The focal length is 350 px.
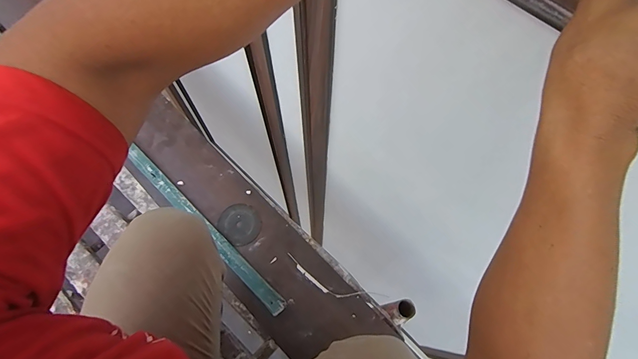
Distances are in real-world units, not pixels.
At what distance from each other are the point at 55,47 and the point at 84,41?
1.6cm

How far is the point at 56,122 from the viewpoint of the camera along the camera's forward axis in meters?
0.196

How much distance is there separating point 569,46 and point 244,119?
58.18 inches

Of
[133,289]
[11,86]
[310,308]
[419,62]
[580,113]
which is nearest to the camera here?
[11,86]

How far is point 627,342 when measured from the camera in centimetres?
61.6

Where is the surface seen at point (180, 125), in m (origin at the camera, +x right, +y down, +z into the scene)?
(-0.372, -0.146, 0.923)

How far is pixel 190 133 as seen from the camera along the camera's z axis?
917mm

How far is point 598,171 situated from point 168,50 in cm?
27.8

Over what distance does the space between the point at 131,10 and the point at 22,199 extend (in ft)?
0.389

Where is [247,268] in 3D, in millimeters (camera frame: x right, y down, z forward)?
(-160, 200, 774)

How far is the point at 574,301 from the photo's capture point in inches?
8.97

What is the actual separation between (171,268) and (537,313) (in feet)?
1.338

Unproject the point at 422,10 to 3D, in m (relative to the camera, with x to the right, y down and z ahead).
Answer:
(0.250, -0.412, 0.837)

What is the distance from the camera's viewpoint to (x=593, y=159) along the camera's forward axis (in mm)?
213

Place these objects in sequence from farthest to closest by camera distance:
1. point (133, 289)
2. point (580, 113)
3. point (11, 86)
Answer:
point (133, 289)
point (580, 113)
point (11, 86)

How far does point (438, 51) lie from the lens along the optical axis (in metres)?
0.868

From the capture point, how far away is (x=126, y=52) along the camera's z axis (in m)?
0.209

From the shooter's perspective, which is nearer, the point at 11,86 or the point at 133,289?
the point at 11,86

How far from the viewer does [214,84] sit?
1460 mm

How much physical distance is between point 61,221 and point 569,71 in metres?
0.316

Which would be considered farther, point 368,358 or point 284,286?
point 284,286

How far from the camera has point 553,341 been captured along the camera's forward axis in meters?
0.231

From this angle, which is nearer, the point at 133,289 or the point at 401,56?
the point at 133,289
